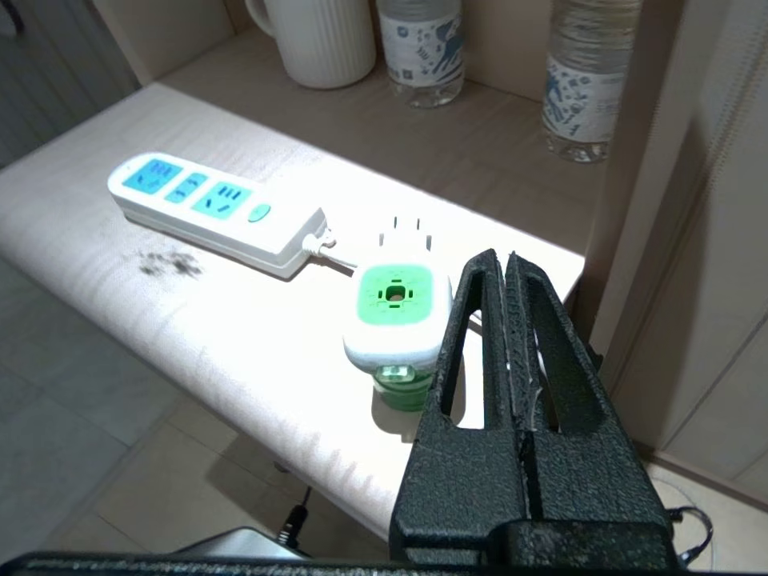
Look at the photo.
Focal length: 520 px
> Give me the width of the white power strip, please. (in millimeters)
The white power strip has a width of 59 millimeters.
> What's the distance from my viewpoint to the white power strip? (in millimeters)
The white power strip has a depth from the camera of 364 millimeters.
